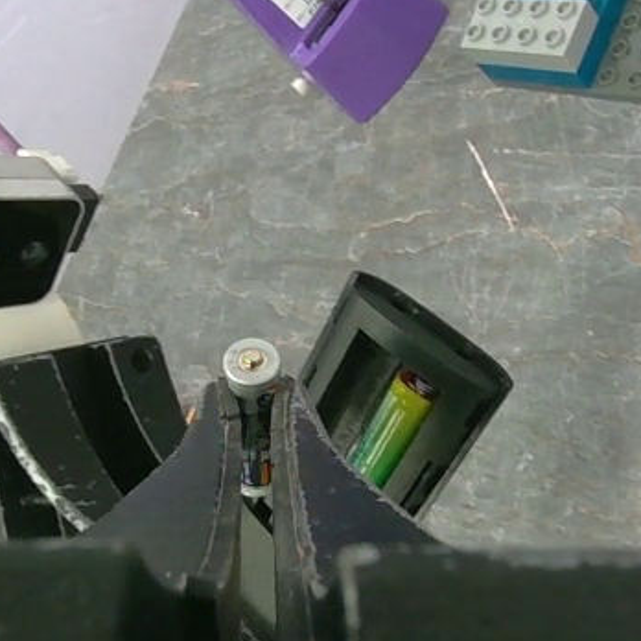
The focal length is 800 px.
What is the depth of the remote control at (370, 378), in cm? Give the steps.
Actual size: about 3.8 cm
Opposite edges: (317, 341), (469, 448)
Apparent size = sqrt((469 - 317)^2 + (448 - 341)^2) = 186 px
Depth = focal length * actual size / apparent size = 800 * 3.8 / 186 = 16.3 cm
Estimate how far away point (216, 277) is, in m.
0.595
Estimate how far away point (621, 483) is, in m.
0.376
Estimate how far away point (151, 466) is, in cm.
23.0
